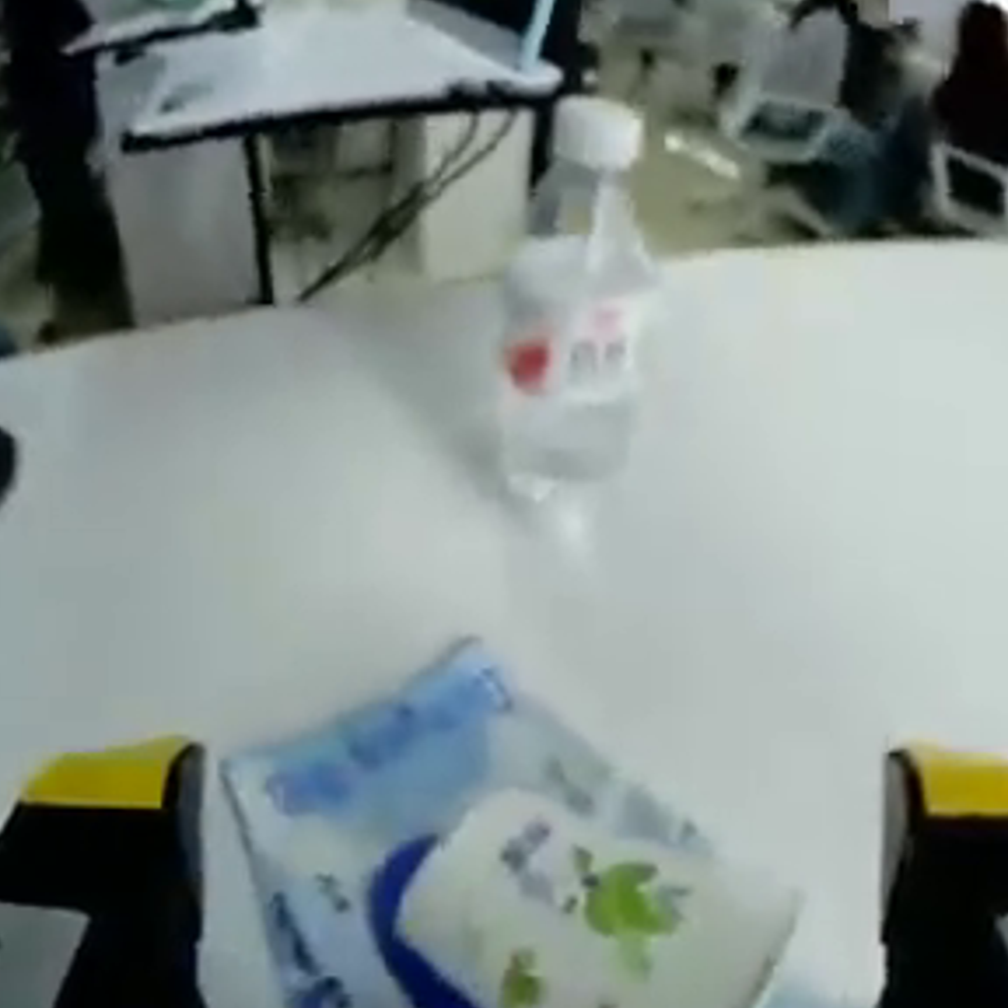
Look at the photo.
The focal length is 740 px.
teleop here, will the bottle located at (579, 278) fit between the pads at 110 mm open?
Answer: yes
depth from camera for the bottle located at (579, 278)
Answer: about 271 mm
